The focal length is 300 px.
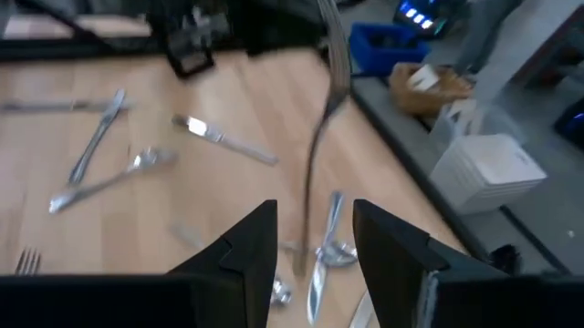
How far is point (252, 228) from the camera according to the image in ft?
0.257

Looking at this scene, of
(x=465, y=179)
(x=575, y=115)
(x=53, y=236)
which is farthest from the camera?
(x=575, y=115)

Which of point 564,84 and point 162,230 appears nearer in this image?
point 162,230

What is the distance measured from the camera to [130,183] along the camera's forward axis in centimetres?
46.6

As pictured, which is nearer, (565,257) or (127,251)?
(127,251)

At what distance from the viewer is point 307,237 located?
1.472 feet

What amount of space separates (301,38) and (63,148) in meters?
0.490

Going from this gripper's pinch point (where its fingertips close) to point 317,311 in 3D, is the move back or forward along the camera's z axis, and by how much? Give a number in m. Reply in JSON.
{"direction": "forward", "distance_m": 0.278}

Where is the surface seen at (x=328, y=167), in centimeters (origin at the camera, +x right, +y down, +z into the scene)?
(7.2, 1.0, 55.5)

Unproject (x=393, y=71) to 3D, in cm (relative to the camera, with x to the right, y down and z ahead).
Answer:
(73.9, -64.7, 211.7)

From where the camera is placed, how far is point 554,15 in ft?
8.406

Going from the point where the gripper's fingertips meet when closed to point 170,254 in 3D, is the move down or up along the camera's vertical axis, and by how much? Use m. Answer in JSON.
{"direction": "down", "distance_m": 0.109}

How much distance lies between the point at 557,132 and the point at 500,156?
129.8 cm

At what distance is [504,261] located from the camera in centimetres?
45.5

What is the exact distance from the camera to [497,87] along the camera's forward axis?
8.594ft

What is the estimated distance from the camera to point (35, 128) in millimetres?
505

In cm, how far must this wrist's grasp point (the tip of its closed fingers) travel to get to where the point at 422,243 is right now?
4.5

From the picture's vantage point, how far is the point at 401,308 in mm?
74

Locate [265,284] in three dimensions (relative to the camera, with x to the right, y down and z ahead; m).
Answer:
(-0.007, 0.032, 0.078)

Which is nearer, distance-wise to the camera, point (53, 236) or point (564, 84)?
point (53, 236)

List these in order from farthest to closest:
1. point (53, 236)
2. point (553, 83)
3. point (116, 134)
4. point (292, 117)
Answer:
1. point (553, 83)
2. point (292, 117)
3. point (116, 134)
4. point (53, 236)

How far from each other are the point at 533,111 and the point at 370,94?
143.6 centimetres

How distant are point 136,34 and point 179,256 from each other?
1.960 ft

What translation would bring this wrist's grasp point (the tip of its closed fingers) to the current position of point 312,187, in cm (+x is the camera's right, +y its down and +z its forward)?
(2.8, 2.6, 40.9)

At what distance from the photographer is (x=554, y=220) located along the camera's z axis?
169.3 centimetres

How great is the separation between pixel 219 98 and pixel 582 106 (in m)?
2.783

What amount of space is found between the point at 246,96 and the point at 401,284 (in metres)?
0.618
